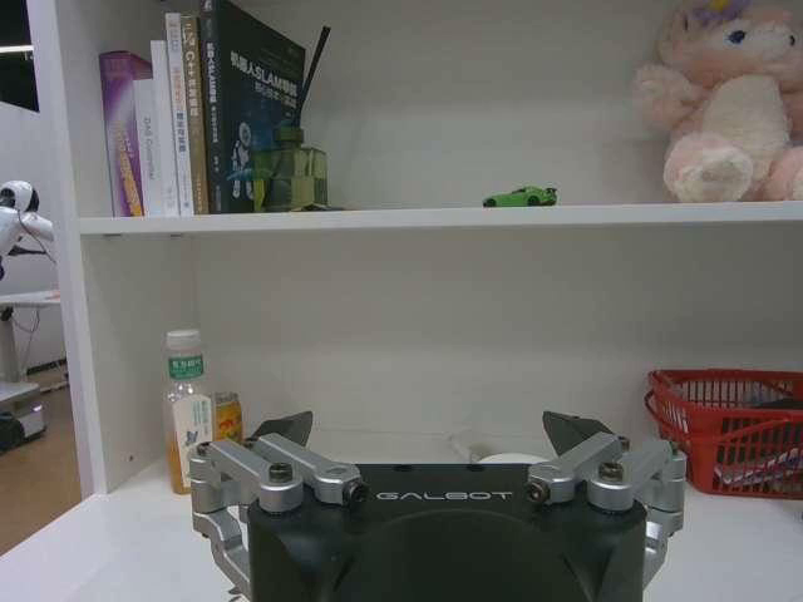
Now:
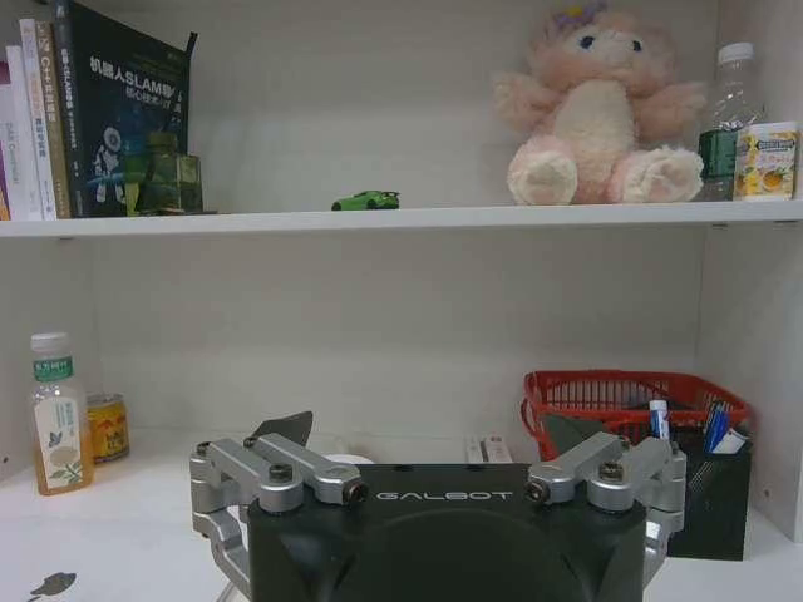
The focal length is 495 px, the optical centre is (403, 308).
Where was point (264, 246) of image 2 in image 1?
[375, 243]
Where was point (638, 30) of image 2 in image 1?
[792, 23]
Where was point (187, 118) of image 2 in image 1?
[300, 114]
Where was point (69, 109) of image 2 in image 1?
[212, 104]
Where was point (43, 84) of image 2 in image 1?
[186, 79]
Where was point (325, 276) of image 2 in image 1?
[438, 274]
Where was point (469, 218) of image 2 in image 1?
[646, 215]
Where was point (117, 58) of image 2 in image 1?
[250, 52]
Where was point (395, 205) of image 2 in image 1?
[553, 201]
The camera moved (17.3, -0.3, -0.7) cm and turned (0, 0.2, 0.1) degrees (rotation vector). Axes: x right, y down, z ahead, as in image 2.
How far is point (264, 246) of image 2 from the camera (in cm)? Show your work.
In image 1: (375, 243)
Lens distortion: small
Corrected for the turn = (375, 243) rotated by (0, -0.2, -0.1) degrees = (373, 243)
Disparity in x = 373 - 264 = 109 px
Pixels from centre = 373 - 403 = -30 px
Depth = (focal length * move right - pixels from centre * move ahead) / disparity = (495 * 17.3 - (-30) * (-0.7)) / 109 = (8563.5 - 21) / 109 = 8542.5 / 109 = 78.4 cm
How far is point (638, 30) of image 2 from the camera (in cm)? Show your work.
In image 1: (792, 23)
Lens distortion: small
Corrected for the turn = (792, 23) rotated by (0, -0.2, -0.1) degrees = (789, 23)
Disparity in x = 789 - 638 = 151 px
Pixels from centre = 789 - 403 = 386 px
Depth = (focal length * move right - pixels from centre * move ahead) / disparity = (495 * 17.3 - 386 * (-0.7)) / 151 = (8563.5 - (-270.2)) / 151 = 8833.7 / 151 = 58.5 cm
